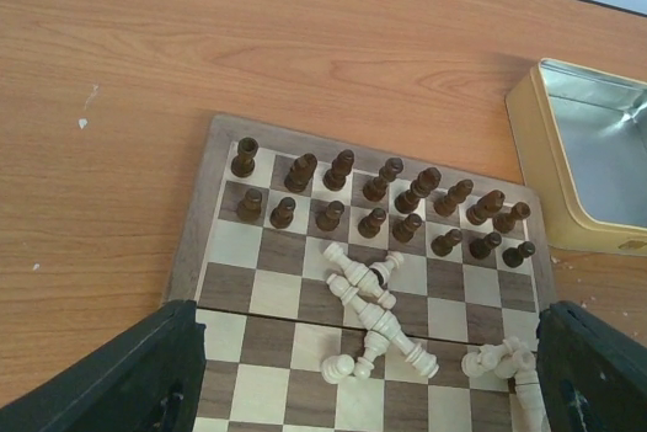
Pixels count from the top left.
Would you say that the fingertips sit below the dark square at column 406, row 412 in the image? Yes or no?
no

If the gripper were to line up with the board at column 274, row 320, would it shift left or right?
left

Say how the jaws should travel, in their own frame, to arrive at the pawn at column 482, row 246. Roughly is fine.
right: 9 centimetres, down: 14 centimetres, forward: 23 centimetres

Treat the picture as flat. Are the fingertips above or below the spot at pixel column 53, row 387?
above

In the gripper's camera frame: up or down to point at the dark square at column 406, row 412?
down

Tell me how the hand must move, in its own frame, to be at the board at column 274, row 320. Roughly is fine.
left: 6 centimetres, down: 15 centimetres, forward: 16 centimetres

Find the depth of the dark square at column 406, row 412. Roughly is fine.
approx. 30 centimetres

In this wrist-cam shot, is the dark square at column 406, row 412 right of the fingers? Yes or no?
yes

